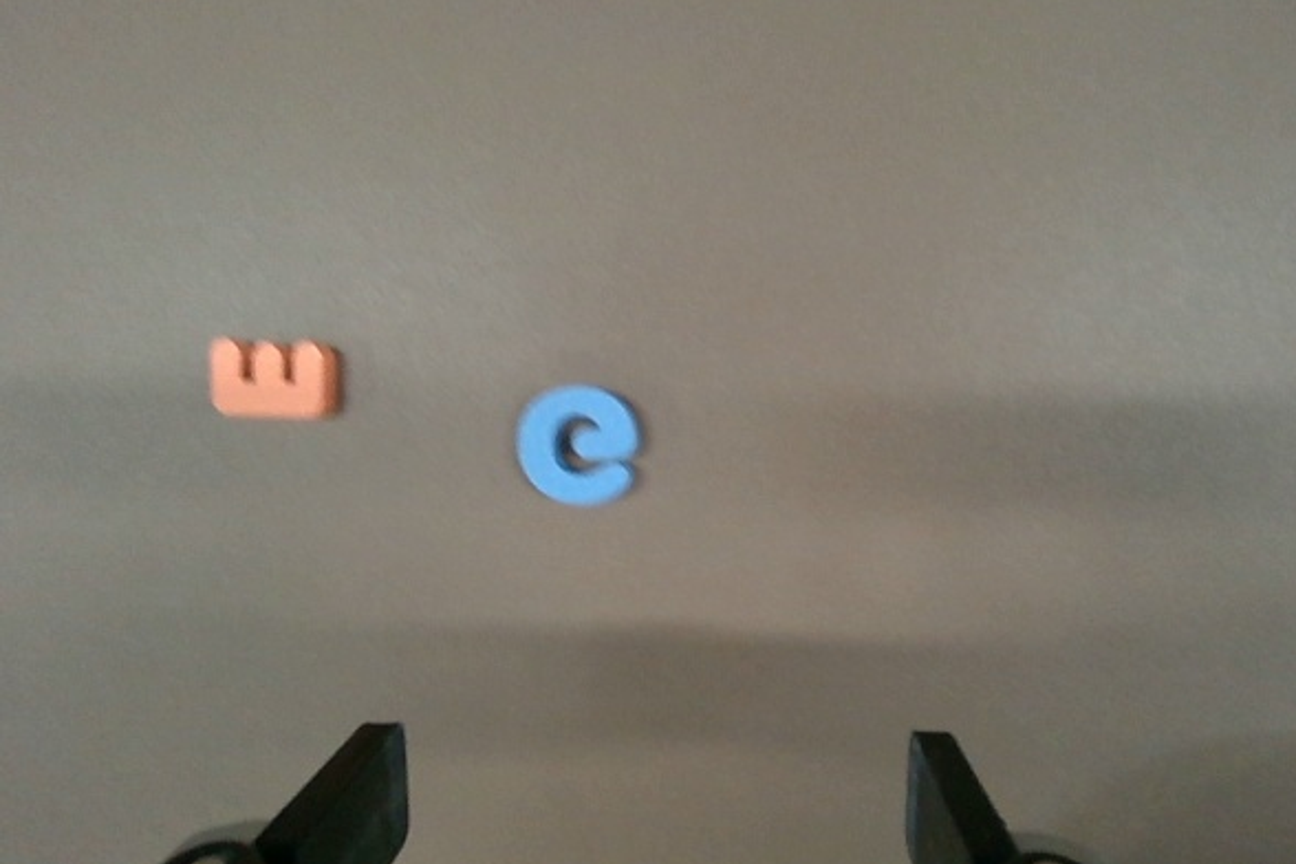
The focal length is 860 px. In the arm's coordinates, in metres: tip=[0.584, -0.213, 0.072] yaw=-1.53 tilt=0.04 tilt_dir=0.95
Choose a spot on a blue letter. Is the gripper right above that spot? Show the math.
Blue letter: at (580, 437)
Spot straight below the gripper: (684, 649)
Error right in the picture ≈ -0.027 m
Error up in the picture ≈ 0.061 m
Picture right, in the arm's axes = (cos(yaw), sin(yaw)) = (cos(-1.53), sin(-1.53)) = (0.041, -0.999)
Picture up, in the arm's axes = (-sin(yaw), cos(yaw)) = (0.999, 0.041)
Move = error right × picture right + error up × picture up = -0.027 × (0.041, -0.999) + 0.061 × (0.999, 0.041) = (0.060, 0.029) m
New position = tip + move = (0.584, -0.213) + (0.060, 0.029) = (0.644, -0.184) m
Length of the move = √(0.060² + 0.029²) = 0.067 m
Lined up (within 0.02 m)? 0.067 ≥ 0.02, so no
